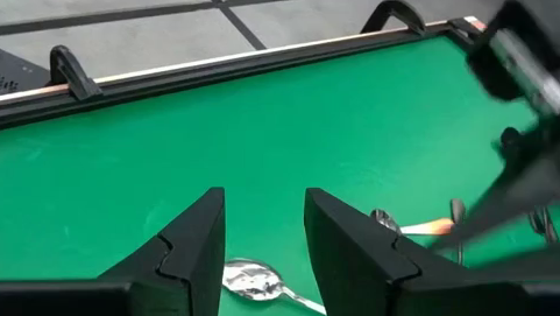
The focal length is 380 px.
how far is the spoon at x=252, y=279 away from the gripper tips
About 21.9 cm.
